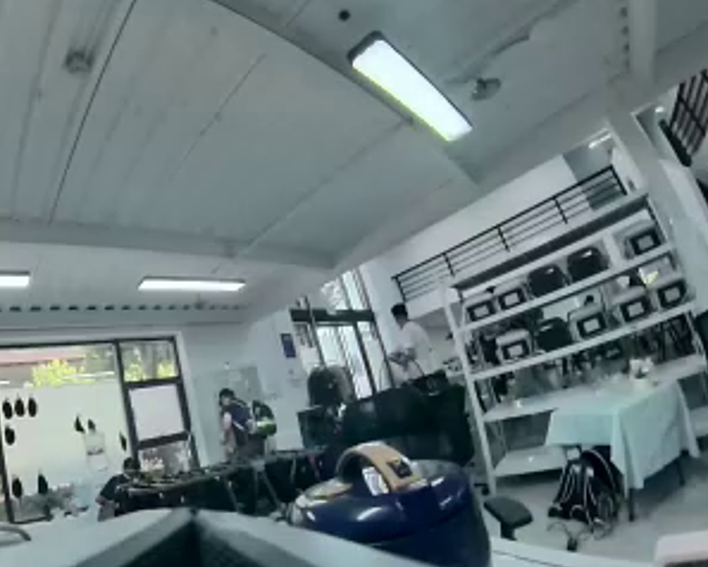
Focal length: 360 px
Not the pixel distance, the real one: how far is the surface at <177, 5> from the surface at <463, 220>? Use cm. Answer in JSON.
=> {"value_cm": 786}
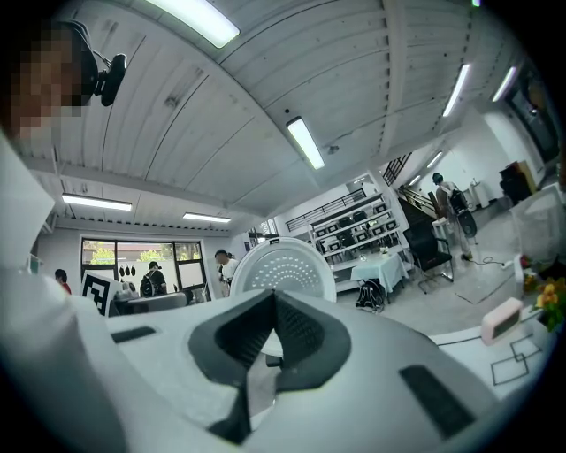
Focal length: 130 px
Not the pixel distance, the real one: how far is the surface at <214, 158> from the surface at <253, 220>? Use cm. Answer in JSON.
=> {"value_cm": 274}
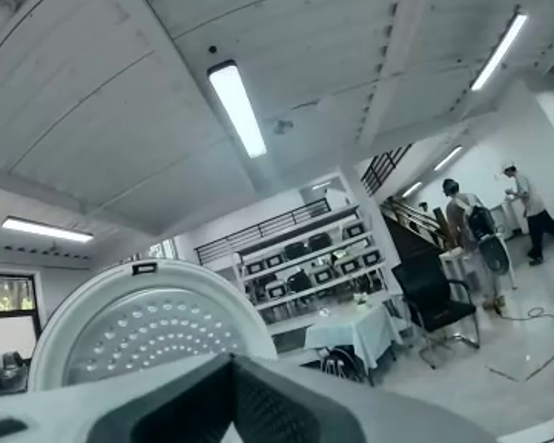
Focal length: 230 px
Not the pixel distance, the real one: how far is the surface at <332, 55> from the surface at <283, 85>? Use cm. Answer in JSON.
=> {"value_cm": 53}
